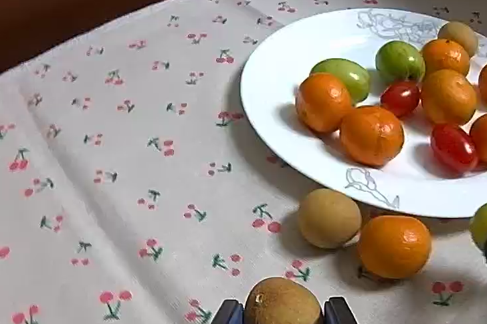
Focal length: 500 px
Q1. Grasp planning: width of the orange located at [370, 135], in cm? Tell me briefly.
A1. The orange located at [370, 135] is roughly 3.2 centimeters across.

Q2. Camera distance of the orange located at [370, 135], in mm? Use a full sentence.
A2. The distance between the lens and the orange located at [370, 135] is 245 millimeters.

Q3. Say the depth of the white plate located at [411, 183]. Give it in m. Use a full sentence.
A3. The range from the camera to the white plate located at [411, 183] is 0.247 meters.

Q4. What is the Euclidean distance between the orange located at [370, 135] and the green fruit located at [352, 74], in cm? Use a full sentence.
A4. Going straight from the orange located at [370, 135] to the green fruit located at [352, 74] covers 5.3 centimeters.

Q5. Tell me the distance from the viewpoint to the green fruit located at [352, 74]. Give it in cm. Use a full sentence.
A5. The camera sees the green fruit located at [352, 74] at a depth of 28.0 centimeters.

